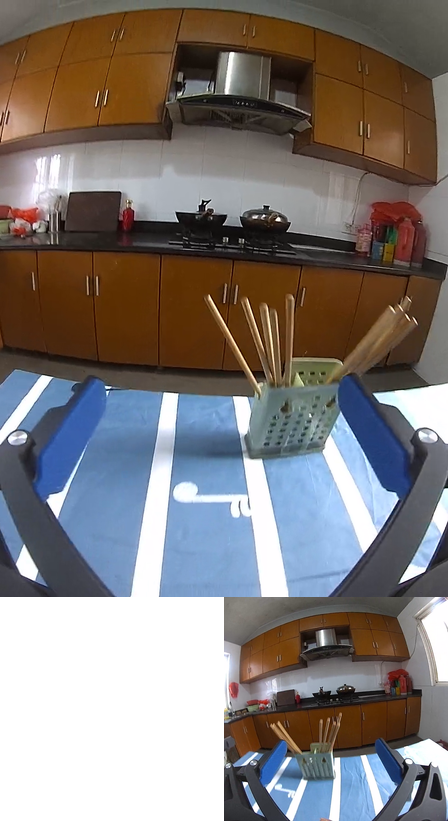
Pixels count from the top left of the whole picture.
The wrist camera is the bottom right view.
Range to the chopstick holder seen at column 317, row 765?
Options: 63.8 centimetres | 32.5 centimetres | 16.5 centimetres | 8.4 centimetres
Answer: 32.5 centimetres
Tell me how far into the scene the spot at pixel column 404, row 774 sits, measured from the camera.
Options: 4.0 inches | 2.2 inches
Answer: 2.2 inches
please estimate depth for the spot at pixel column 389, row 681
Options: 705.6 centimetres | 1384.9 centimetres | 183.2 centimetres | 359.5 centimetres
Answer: 183.2 centimetres
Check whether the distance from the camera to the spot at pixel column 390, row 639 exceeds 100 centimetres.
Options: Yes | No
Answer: Yes
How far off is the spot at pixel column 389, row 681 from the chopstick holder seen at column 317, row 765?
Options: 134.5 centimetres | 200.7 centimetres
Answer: 200.7 centimetres
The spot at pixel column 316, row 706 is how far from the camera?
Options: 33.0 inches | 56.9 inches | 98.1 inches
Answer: 56.9 inches
